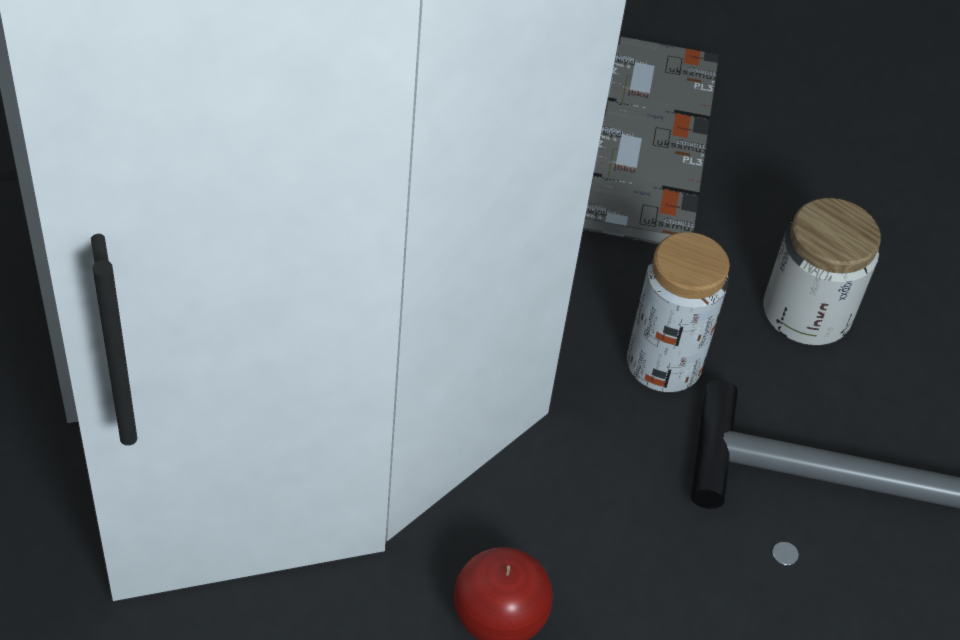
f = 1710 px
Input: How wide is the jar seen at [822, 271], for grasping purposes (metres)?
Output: 0.08
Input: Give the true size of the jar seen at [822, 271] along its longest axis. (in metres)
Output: 0.13
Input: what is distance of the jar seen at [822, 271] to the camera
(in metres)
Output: 1.40
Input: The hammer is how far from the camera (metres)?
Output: 1.37
